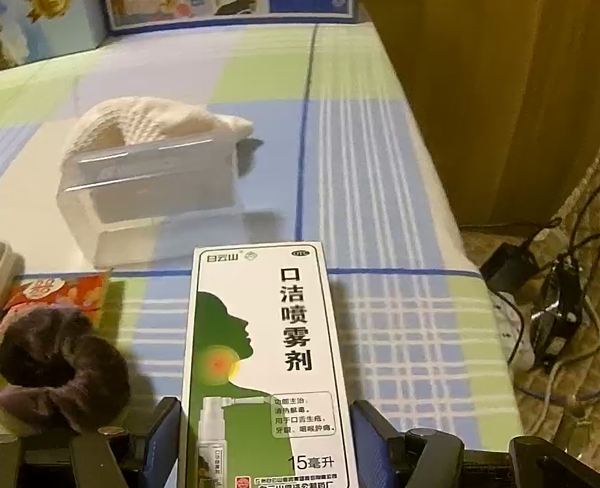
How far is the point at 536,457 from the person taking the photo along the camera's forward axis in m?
0.077

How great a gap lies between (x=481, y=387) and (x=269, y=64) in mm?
324

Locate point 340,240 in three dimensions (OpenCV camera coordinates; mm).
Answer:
(21, -2, 247)

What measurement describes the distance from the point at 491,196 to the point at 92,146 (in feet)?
2.285

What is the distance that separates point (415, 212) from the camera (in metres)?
0.263

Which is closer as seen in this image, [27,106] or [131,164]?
[131,164]

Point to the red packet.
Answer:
(60,293)

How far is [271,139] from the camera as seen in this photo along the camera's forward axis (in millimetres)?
317

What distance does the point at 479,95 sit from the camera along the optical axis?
0.651 meters

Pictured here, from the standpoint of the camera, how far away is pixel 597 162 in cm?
62.4

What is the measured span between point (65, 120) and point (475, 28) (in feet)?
1.701

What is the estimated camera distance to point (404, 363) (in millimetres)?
195

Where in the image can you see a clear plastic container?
[151, 196]

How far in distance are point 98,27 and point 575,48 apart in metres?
0.642

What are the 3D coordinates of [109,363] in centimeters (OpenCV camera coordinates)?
(-7.0, 4.3, 16.5)

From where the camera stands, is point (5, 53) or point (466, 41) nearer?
point (5, 53)

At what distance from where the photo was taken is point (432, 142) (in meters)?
0.707

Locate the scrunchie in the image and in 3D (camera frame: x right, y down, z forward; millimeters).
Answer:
[60,365], at (-96, 47, 172)

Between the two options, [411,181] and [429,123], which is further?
[429,123]

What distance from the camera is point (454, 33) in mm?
584
